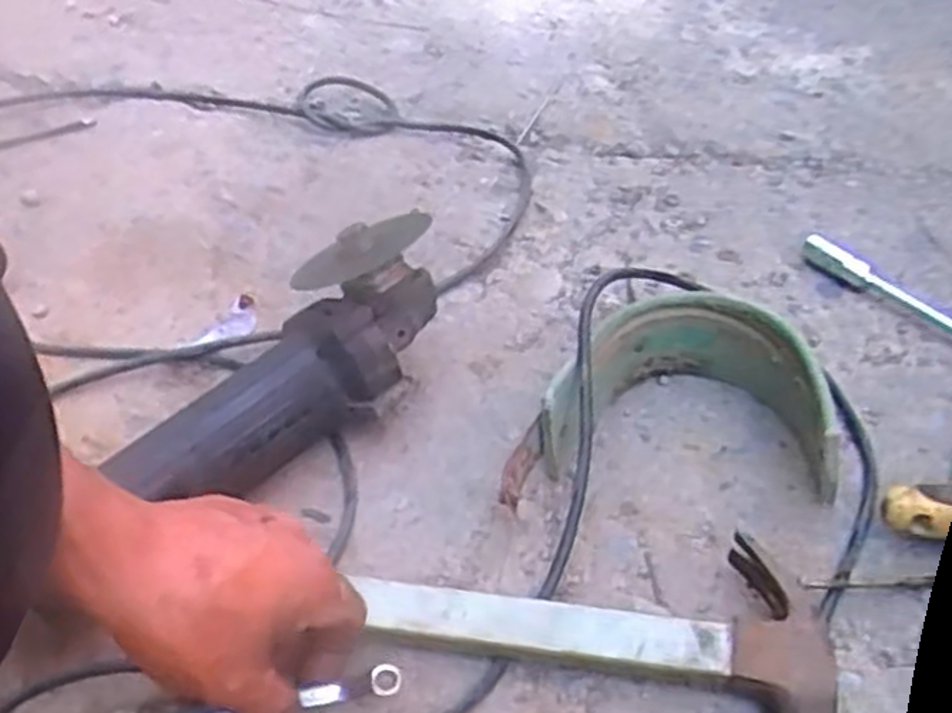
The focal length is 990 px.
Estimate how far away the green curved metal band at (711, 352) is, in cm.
57.6
